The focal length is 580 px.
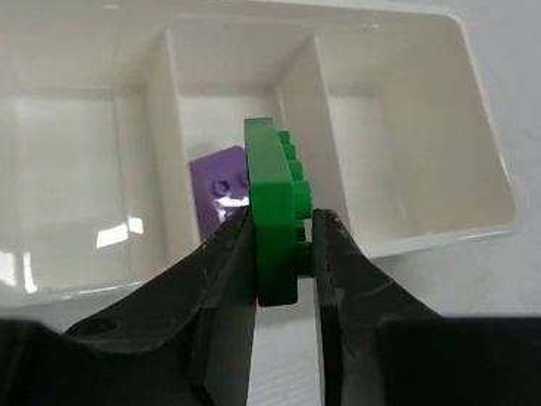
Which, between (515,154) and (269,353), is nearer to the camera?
(269,353)

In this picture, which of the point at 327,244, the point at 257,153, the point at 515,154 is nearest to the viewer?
the point at 327,244

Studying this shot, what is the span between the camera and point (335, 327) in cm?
7.6

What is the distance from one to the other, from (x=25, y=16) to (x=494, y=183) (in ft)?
0.845

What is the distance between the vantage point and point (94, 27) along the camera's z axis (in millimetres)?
286

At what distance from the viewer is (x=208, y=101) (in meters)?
0.365

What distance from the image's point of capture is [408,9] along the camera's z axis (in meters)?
0.323

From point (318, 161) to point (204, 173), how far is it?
66mm

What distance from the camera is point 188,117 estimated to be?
35.8 cm

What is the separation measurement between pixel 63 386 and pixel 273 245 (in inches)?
3.63

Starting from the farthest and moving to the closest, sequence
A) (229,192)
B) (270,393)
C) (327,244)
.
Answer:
1. (270,393)
2. (229,192)
3. (327,244)

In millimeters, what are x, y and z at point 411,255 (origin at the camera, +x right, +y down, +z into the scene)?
(96, 35, 387)

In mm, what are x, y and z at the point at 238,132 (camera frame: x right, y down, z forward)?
(-20, -45, 366)

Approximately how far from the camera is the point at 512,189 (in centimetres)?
30.8

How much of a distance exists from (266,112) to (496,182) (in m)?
0.151

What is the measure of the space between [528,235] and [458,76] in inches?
6.34

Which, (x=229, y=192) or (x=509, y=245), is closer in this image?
(x=229, y=192)

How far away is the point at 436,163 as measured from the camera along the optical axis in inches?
14.14

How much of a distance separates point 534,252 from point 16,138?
0.362 meters

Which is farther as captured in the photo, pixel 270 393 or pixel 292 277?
pixel 270 393

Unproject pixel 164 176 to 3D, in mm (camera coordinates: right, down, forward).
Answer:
(-59, -16, 332)

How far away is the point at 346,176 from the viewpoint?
0.384 m

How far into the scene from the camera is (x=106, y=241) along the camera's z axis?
32.3cm
